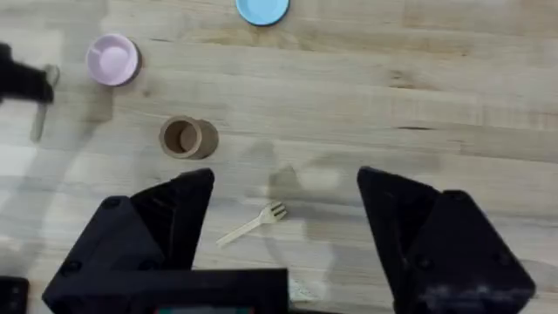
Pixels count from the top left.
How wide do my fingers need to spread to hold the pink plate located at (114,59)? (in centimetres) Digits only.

8.4

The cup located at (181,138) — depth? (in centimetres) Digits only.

46.0

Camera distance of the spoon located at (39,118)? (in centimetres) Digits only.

49.1

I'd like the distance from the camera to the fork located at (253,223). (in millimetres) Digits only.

467

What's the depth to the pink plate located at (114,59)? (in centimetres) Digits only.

48.5

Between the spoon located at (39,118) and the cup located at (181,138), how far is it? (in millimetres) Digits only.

233

